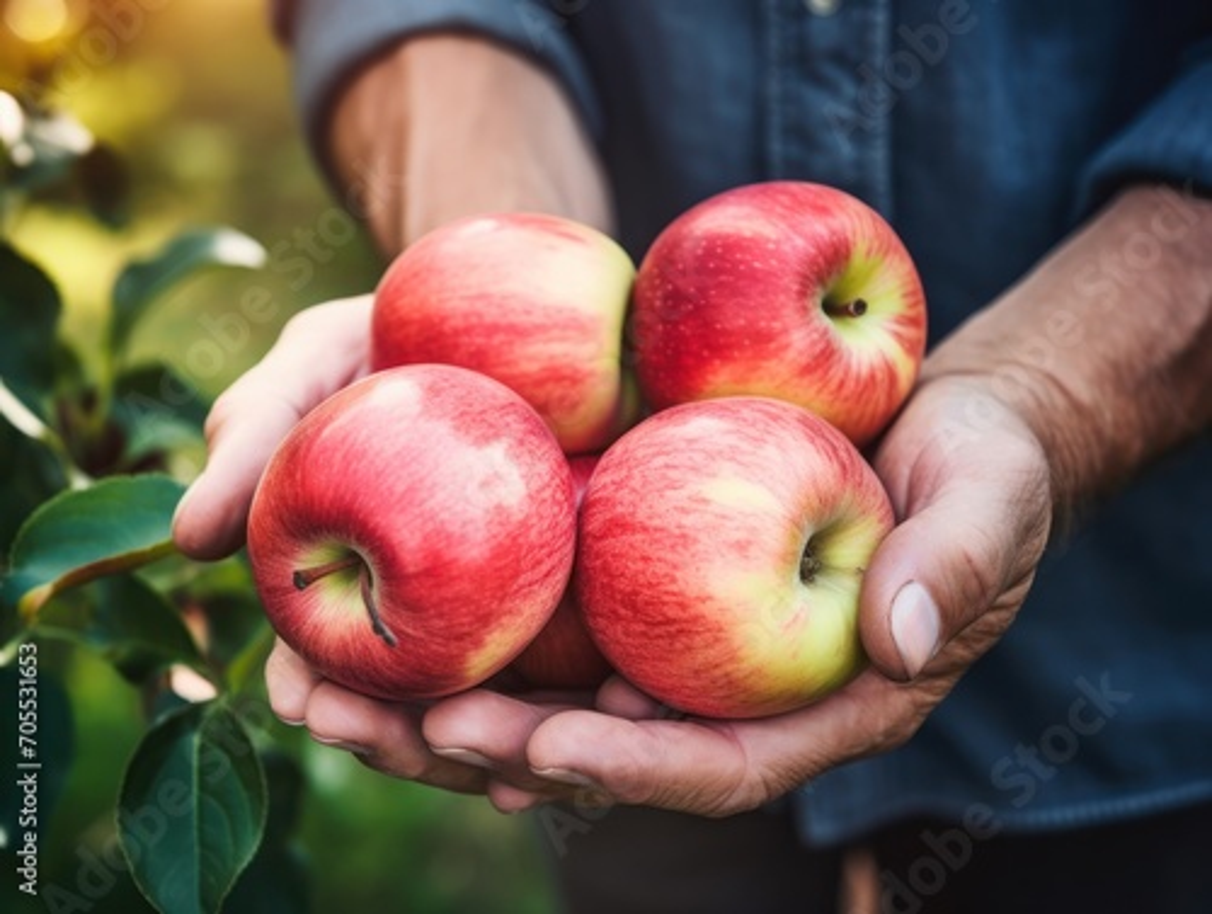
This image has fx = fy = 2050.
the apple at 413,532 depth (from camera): 45 cm
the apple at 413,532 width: 8 cm
